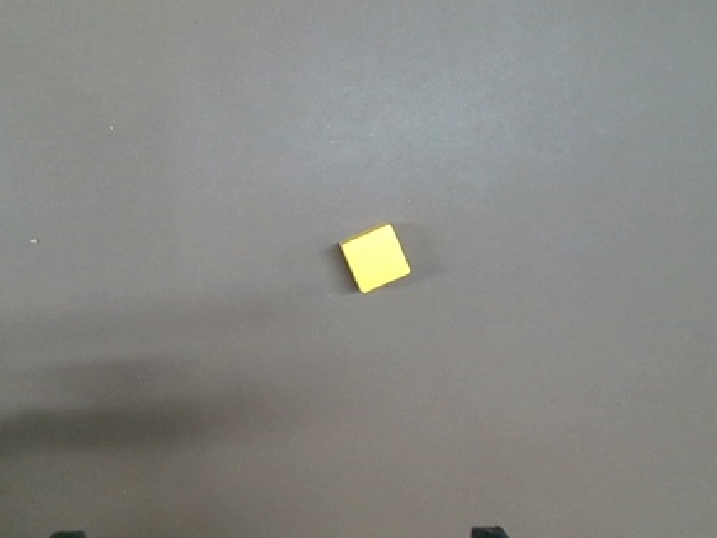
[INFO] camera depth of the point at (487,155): 0.66 meters
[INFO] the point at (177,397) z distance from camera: 0.66 meters
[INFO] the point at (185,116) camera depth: 0.63 meters
